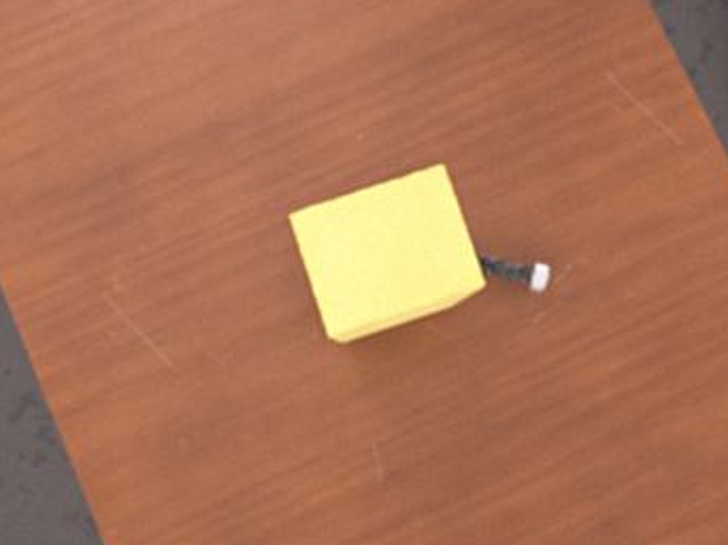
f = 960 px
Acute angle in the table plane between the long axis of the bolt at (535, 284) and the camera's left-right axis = 14 deg
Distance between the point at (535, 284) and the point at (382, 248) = 133 mm
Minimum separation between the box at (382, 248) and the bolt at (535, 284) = 4 mm
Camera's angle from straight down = 5 deg
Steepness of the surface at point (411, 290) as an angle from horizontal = 0 deg
